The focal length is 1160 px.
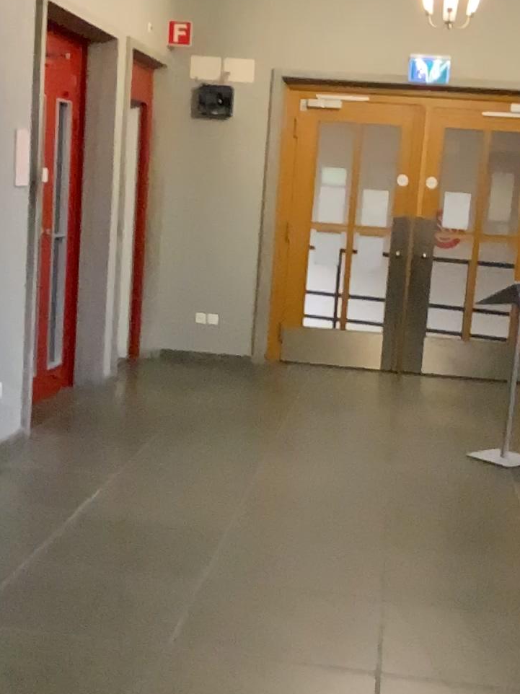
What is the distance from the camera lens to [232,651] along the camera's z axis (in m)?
3.73

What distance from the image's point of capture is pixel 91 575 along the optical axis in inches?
170

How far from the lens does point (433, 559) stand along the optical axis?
4.78 m

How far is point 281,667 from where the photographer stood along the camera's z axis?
11.9 ft

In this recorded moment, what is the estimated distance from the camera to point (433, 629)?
403 centimetres
